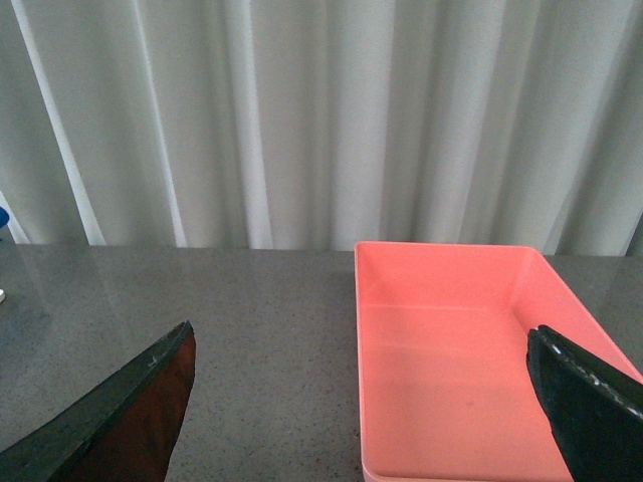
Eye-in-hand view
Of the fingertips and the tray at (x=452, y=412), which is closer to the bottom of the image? The tray at (x=452, y=412)
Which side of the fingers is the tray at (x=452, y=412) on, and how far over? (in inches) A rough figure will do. Right 5 in
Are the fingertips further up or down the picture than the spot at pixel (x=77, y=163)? Down
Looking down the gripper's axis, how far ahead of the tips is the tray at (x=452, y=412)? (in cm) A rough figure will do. 21 cm
